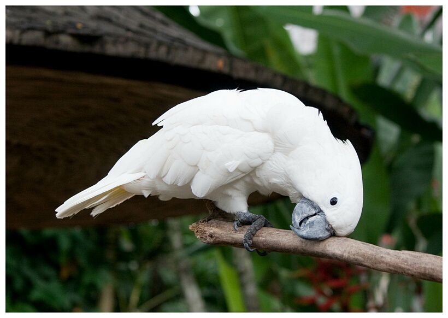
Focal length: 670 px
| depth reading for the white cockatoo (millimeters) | 978 |
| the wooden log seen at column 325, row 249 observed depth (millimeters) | 922 |
